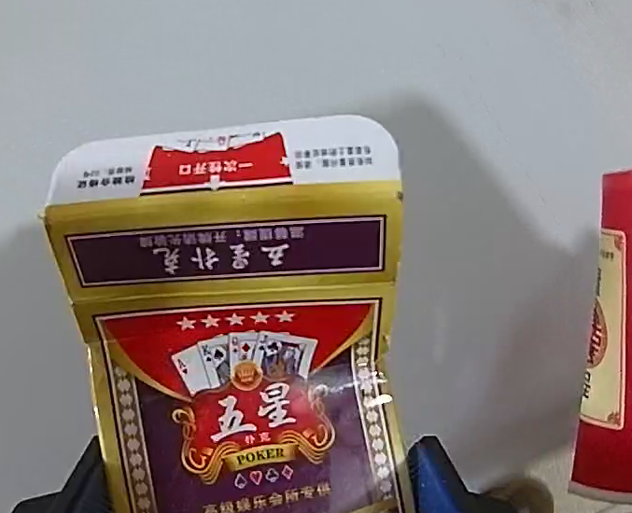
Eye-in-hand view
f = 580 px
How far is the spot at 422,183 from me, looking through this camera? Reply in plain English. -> The estimated depth of the spot at 422,183 from the camera is 20.9 centimeters.
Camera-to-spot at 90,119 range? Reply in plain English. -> The distance from the camera to the spot at 90,119 is 19.5 centimeters.
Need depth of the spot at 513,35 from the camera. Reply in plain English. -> The z-distance from the camera to the spot at 513,35 is 25.1 centimeters.
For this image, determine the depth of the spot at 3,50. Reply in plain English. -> Relative to the camera, the spot at 3,50 sits at a depth of 20.1 centimeters.
